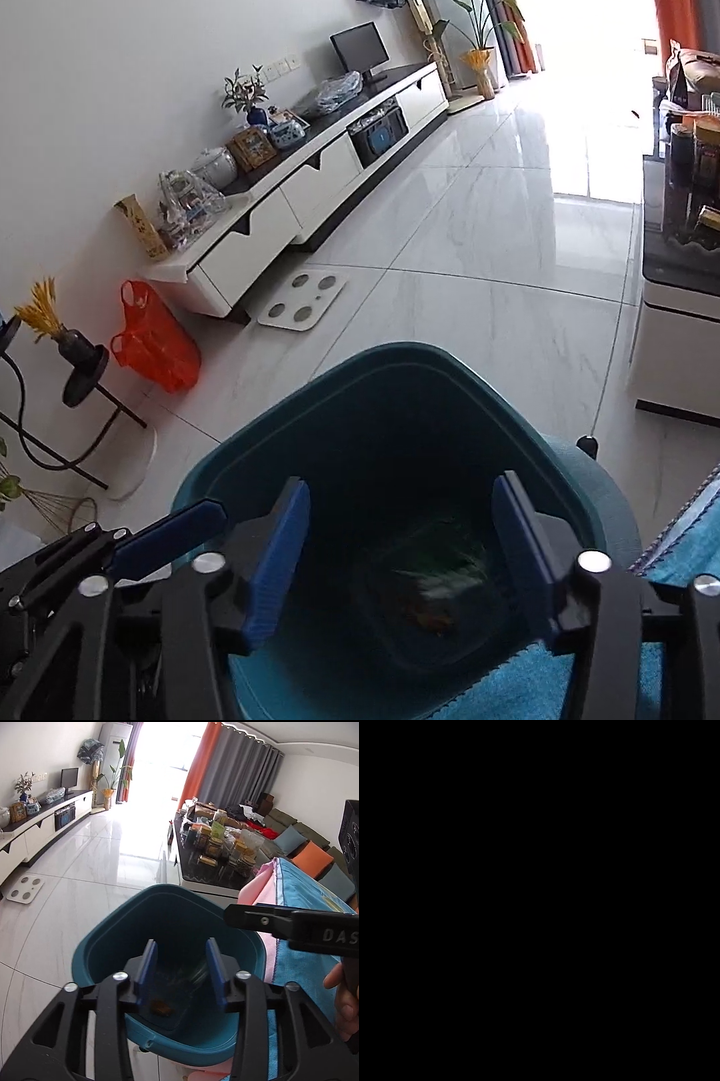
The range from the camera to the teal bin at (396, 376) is 24 centimetres.
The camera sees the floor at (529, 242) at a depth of 132 centimetres.
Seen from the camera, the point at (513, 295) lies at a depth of 118 centimetres.
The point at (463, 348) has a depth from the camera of 110 centimetres.
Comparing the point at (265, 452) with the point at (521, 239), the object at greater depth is the point at (521, 239).
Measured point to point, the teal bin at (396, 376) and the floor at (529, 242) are 129 centimetres apart.
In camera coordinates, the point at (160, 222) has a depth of 143 centimetres.
